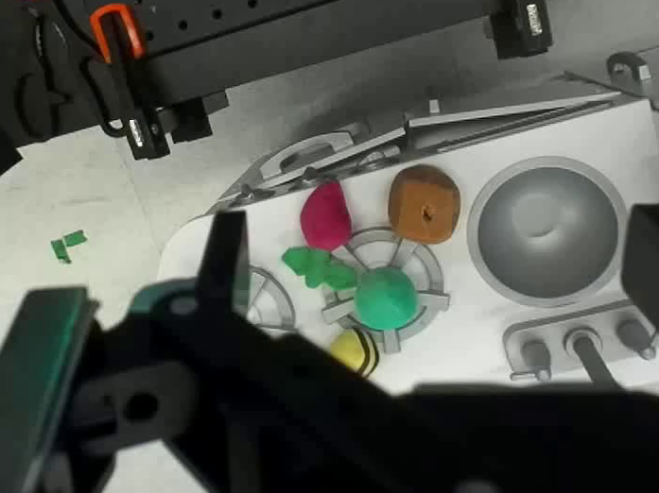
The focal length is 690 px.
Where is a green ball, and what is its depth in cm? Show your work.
Location: (385, 299)
Edge pixels: (386, 267), (386, 330)
Apparent size = 330 - 267 = 63 px
Actual size ≈ 6.4 cm
Depth = focal length · actual size / apparent size = 690 · 6.4 / 63 = 70.1 cm
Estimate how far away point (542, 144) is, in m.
0.715
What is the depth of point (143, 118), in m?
0.479
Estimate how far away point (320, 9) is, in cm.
47.2
